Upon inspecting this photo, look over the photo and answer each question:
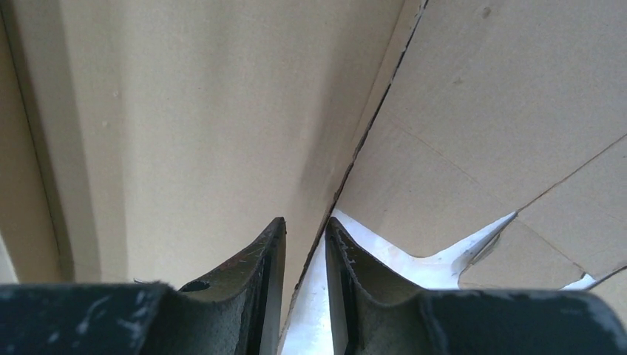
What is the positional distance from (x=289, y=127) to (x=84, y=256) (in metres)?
0.191

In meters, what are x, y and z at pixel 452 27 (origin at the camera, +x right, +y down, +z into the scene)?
(0.057, -0.062, 0.130)

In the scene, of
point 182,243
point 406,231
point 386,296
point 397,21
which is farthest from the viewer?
point 182,243

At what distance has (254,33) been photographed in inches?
5.54

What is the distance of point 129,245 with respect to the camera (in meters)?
0.220

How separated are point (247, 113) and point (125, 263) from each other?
6.18 inches

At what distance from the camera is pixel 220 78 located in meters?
0.152

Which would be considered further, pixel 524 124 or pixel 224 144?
pixel 224 144

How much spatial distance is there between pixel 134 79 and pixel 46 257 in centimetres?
16.6

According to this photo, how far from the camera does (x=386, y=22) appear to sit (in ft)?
0.433

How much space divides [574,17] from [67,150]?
0.259 meters

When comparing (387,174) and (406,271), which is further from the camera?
(406,271)

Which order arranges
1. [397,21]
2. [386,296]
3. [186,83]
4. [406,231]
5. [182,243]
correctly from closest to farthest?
[386,296] < [397,21] < [186,83] < [406,231] < [182,243]

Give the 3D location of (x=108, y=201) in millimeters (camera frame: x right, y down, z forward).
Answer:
(-131, 14, 202)

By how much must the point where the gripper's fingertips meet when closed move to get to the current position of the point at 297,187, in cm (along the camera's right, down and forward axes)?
(-0.5, -1.6, 2.8)

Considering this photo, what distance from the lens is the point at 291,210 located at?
18.5 cm

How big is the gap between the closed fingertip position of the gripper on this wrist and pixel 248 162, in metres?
0.050

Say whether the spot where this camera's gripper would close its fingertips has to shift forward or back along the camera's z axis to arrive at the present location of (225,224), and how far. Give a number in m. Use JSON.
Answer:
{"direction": "forward", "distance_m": 0.049}

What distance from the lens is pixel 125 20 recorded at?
0.145m

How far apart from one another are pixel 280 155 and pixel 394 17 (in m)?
0.083

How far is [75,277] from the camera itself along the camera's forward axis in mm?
248

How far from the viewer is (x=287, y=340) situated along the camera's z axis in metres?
0.245

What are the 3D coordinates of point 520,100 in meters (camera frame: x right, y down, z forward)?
(0.091, -0.035, 0.139)

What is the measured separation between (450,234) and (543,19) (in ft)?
0.360

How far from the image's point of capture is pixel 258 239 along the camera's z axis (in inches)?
4.44

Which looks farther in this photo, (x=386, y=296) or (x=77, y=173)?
(x=77, y=173)

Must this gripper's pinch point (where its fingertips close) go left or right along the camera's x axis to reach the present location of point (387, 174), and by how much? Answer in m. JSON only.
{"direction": "right", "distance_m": 0.042}
